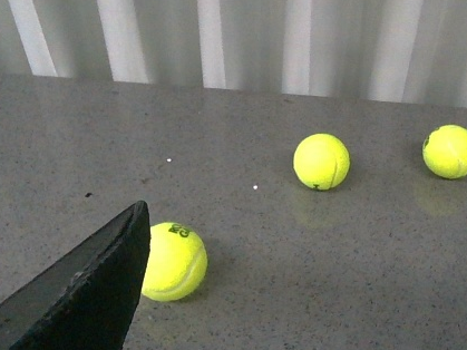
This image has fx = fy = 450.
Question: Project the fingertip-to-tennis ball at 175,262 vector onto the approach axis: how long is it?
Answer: 18.5cm.

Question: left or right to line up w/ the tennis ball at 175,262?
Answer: Left.

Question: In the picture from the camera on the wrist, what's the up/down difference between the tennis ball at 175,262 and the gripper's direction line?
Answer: 21.0cm down.

